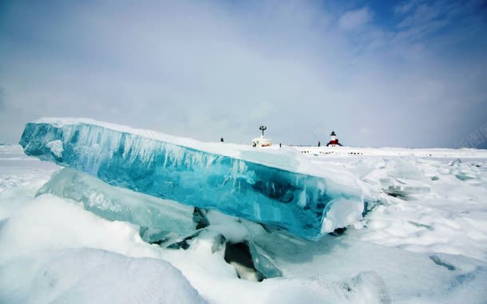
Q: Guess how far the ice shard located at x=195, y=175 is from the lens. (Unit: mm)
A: 1458 mm
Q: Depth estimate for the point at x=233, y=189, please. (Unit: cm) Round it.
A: 142 cm
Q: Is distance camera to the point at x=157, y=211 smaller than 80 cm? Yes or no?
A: no
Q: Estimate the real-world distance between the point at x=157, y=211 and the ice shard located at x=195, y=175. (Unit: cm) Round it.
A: 33 cm
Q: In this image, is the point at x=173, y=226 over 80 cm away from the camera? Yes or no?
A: yes
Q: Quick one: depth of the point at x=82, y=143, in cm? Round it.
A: 158 cm
